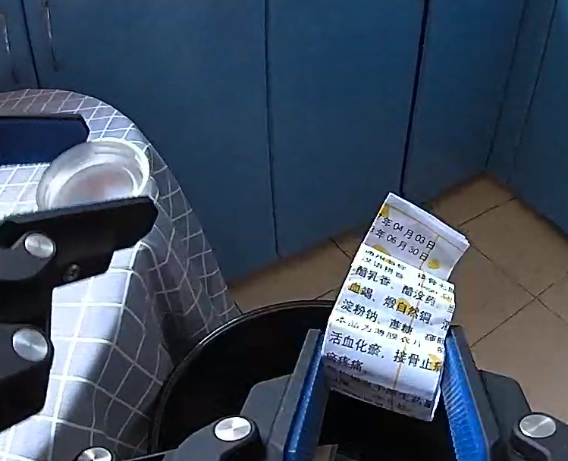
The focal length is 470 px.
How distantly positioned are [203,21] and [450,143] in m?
0.753

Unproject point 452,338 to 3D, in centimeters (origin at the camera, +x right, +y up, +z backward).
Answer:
(4.2, -2.8, -11.1)

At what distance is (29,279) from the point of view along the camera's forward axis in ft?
0.287

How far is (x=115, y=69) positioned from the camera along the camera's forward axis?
2.102 feet

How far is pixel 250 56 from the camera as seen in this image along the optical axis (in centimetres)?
74.3

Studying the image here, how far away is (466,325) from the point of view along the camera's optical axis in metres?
0.962

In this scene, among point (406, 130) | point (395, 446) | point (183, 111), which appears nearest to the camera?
point (395, 446)

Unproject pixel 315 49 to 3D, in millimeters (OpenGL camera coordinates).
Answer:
(47, 325, -795)

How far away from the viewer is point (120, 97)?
67.2 cm

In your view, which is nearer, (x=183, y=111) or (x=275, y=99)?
(x=183, y=111)

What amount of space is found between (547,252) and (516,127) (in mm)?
363

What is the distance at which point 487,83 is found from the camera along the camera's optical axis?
3.552 feet

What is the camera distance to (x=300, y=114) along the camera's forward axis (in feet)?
2.850

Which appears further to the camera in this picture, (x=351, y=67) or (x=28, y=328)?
(x=351, y=67)

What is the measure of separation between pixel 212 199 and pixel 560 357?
0.814 m

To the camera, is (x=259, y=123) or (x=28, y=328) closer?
(x=28, y=328)

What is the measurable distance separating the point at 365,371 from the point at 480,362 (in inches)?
35.62

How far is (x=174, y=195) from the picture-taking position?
17.11 inches

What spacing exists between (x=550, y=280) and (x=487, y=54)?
1.971ft

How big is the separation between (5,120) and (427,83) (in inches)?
38.89

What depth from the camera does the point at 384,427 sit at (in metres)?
0.407

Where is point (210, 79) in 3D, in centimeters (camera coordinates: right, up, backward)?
(-12.7, 24.4, -73.2)

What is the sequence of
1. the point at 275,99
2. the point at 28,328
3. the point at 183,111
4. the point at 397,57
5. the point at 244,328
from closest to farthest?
the point at 28,328, the point at 244,328, the point at 183,111, the point at 275,99, the point at 397,57
